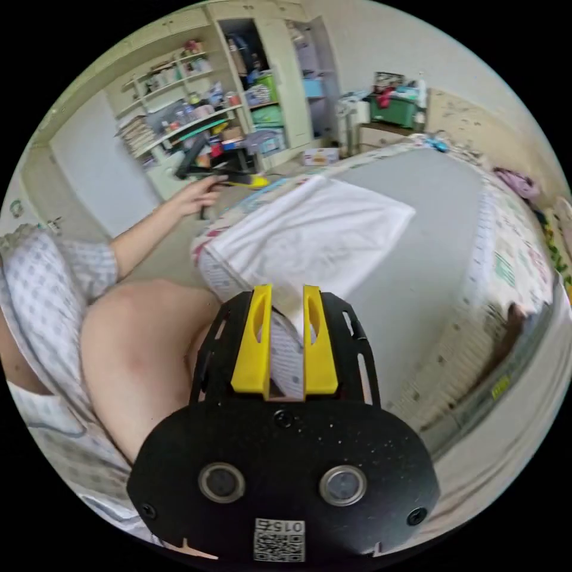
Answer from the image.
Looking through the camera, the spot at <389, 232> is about 0.220m away.
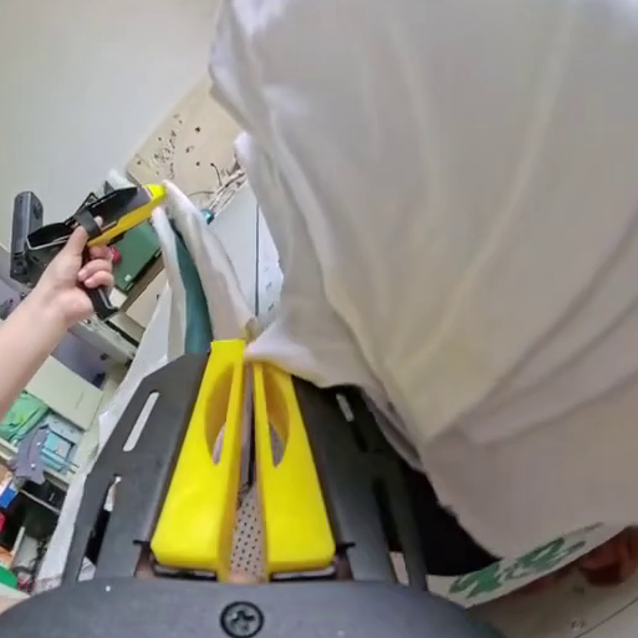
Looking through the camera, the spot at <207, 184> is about 1.817m away.
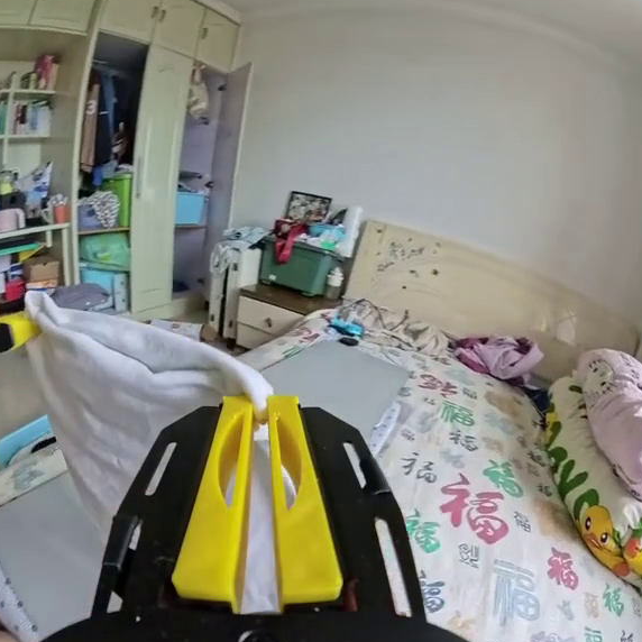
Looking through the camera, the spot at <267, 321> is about 1.896m away.
